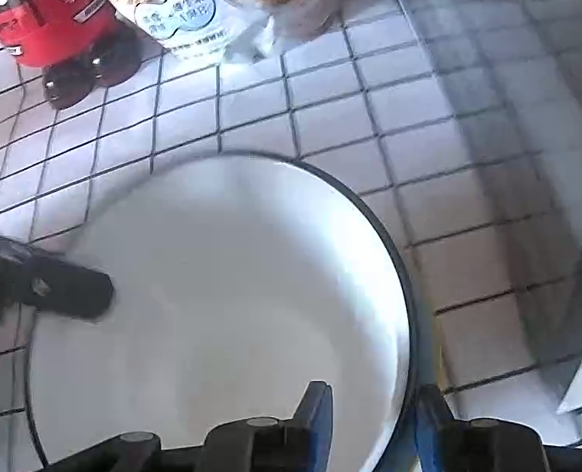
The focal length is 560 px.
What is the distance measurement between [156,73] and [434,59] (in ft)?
0.695

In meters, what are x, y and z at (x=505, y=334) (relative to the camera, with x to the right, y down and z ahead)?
(0.094, 0.043, 0.236)

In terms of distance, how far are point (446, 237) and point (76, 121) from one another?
0.986 feet

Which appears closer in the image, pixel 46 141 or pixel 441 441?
pixel 441 441

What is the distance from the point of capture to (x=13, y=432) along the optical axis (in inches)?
10.83

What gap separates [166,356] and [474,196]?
18.5 centimetres

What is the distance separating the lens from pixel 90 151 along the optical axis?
39.1cm

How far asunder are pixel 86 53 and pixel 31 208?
0.424ft

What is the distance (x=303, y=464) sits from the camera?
0.088m

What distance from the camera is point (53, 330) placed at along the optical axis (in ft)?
0.556

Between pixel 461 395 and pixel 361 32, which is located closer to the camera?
pixel 461 395

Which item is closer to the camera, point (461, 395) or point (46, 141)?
point (461, 395)

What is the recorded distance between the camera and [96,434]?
0.156 metres

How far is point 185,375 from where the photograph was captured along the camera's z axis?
0.533 feet

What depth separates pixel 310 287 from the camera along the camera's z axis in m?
0.154

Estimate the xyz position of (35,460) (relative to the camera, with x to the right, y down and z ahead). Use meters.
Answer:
(-0.138, 0.115, 0.262)

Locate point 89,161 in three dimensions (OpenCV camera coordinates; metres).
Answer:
(-0.144, -0.053, 0.386)

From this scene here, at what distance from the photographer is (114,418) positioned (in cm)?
15.9

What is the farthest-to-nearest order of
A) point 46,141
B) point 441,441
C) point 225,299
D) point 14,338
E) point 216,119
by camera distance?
point 46,141 > point 216,119 > point 14,338 > point 225,299 > point 441,441

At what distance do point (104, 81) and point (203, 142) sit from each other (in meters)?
0.133

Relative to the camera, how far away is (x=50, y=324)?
0.559 ft

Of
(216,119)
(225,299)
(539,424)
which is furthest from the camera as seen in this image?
(216,119)

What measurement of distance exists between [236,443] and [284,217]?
8.3 centimetres
